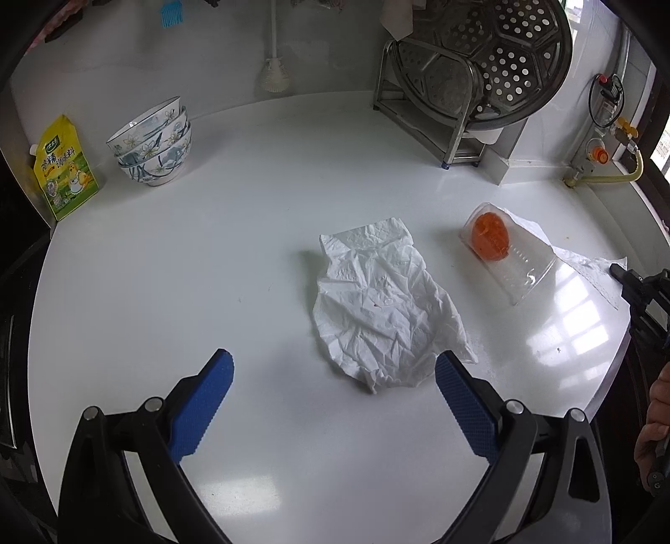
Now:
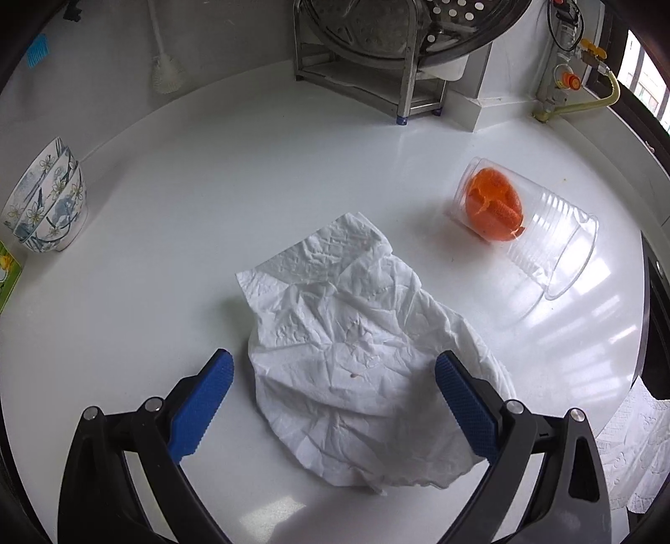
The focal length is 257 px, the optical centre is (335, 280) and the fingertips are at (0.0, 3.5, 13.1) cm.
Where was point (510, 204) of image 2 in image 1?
[501, 237]
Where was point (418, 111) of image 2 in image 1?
[460, 161]
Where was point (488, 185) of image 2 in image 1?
[489, 221]
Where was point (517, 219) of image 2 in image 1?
[504, 248]
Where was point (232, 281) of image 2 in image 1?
[312, 239]
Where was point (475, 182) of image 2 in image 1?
[481, 218]
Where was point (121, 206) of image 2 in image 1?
[219, 166]
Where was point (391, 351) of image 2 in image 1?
[400, 300]
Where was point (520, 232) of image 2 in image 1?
[504, 256]
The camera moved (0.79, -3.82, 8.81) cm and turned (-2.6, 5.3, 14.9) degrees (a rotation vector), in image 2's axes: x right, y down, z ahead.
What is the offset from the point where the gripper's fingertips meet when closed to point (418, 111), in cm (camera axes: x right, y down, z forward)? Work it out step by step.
Match in image 1: (460, 161)
Lens distortion: too large to triangulate
Depth ~ 23.3 cm
Right of the camera ~ 9.5 cm
Down from the camera ~ -19.1 cm
From the fingertips = (right, down, depth) - fingertips = (9.5, -19.1, 23.3) - (0.0, 3.5, 13.1) = (9.5, -22.6, 10.2) cm
Between the fingers? no
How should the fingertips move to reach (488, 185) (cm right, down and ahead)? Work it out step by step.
Match in image 1: (489, 221)
Lens distortion: large, but it mostly cancels out here
With the camera's turn undone = (489, 221) rotated by (2.6, -5.3, -14.9) degrees = (440, 178)
Shift in x = 440 - 488 = -48 px
Pixels from centre = 440 - 335 = 105 px
Depth = (focal length * move right - pixels from centre * move ahead) / shift = (257 * 0.79 - 105 * 8.81) / (-48) = (203.03 - 925.05) / (-48) = -722.02 / (-48) = 15.0 cm
Right of the camera ~ 10.9 cm
Down from the camera ~ -6.8 cm
From the fingertips = (right, down, depth) - fingertips = (10.9, -6.8, 15.0) - (0.0, 3.5, 13.1) = (10.9, -10.3, 1.9) cm
Between the fingers? no
